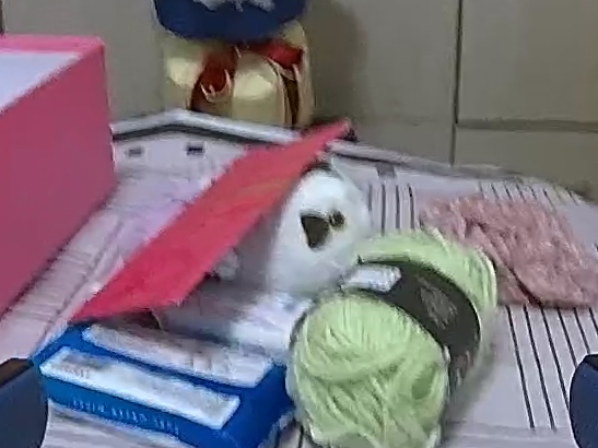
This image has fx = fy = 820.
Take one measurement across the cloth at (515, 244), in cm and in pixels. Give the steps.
Real span ≈ 9.6 cm
Edges: (465, 196), (580, 306)
Apparent span = √((580 − 465)² + (306 − 196)²) = 159 px
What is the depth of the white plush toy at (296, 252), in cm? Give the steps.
Real span ≈ 7.3 cm
Edges: (263, 288), (358, 188)
Apparent span = √((358 − 263)² + (288 − 188)²) = 138 px
Distance = focal length × real span / apparent span = 820 × 7.3 / 138 = 43.4 cm
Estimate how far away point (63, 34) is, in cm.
120.8
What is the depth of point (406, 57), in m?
1.197
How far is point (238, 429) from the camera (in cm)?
32.7
